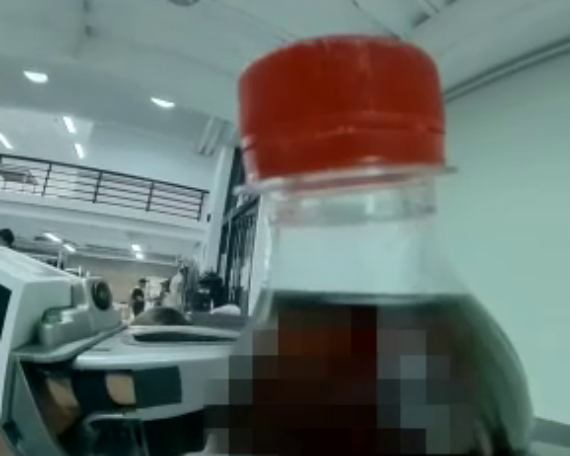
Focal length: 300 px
In this photo, does the surface at (521, 210) lie less than 50 cm from the point the shot was taken from?
Answer: No
Tell me the distance between the camera and the surface at (407, 30).
Answer: 149.7 cm
Can you see whether the surface at (285, 60) or the surface at (499, 303) is farther from the camera?
Answer: The surface at (499, 303)
From where this photo was taken, how far away is the surface at (213, 206)?
Answer: 670.7 cm
What is the depth value of the surface at (192, 228)?
Answer: 716.0 cm
What's the camera depth reading for the surface at (334, 285)?
Answer: 7.0 cm
